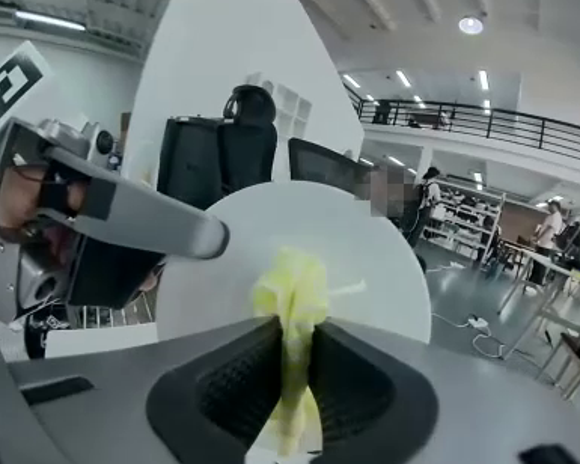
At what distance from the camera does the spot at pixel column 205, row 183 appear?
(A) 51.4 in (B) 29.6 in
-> A
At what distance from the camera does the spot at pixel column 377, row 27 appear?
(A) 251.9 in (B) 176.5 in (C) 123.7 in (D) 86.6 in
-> B
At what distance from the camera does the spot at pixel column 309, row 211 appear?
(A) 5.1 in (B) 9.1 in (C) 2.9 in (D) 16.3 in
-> A
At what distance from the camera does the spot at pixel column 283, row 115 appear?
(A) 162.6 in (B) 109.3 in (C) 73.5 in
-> B
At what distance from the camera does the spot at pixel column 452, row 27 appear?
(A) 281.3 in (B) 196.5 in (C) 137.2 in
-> C
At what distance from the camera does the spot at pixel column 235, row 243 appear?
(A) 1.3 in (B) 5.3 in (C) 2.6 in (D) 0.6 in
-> B
